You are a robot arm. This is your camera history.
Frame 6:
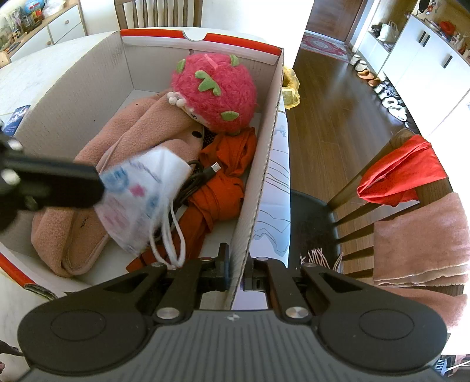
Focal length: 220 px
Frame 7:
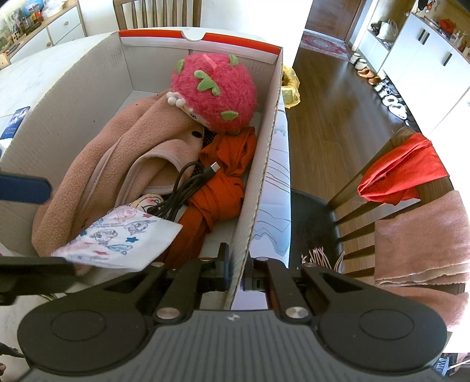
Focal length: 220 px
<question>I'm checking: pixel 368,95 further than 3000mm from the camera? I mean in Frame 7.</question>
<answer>No</answer>
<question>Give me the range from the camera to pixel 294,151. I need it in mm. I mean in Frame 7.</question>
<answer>Pixel 294,151 sits about 1111mm away.</answer>
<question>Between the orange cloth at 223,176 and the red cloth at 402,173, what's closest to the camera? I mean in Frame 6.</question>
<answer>The orange cloth is in front.</answer>
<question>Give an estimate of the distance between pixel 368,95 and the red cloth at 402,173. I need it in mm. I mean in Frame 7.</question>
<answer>Roughly 1713mm.</answer>
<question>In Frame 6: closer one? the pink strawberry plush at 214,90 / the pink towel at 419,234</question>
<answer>The pink strawberry plush sits closer.</answer>
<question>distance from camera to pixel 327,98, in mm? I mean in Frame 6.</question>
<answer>Its depth is about 1386mm.</answer>
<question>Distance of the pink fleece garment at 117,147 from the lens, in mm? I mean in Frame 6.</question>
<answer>Estimated at 179mm.</answer>
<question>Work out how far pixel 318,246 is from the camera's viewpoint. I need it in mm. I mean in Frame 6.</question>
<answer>Depth: 708mm.</answer>
